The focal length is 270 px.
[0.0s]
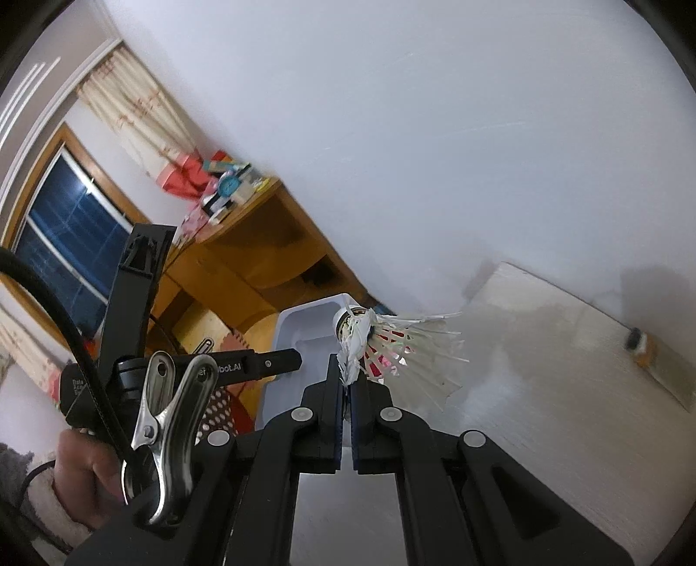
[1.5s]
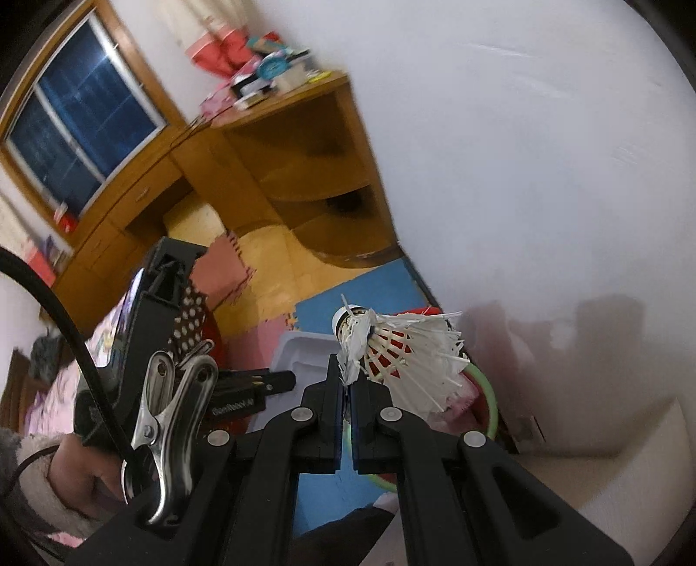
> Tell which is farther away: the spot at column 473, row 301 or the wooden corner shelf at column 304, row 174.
I'd go with the wooden corner shelf at column 304, row 174.
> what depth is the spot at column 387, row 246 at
115.0 centimetres or so.
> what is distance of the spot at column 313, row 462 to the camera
Roughly 6.7 centimetres.
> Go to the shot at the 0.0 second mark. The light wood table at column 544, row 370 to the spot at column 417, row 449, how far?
I get 20.5 centimetres.
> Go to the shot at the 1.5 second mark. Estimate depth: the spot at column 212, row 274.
Its depth is about 170.9 centimetres.
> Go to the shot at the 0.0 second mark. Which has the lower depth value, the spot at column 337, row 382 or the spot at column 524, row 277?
The closer one is the spot at column 337, row 382.
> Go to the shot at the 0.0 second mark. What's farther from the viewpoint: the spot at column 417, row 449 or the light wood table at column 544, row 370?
The light wood table at column 544, row 370.
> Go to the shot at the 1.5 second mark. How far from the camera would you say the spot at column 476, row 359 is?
75.0 centimetres or so.
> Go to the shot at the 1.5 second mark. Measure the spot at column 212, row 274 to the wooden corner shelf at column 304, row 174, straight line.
Around 108.0 centimetres.
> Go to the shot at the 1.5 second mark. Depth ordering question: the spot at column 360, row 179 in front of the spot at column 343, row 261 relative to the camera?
Yes
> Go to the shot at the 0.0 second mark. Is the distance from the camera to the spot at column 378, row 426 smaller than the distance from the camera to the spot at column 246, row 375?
Yes
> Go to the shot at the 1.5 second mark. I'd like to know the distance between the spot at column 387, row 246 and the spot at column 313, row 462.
Roughly 112.8 centimetres in a straight line.
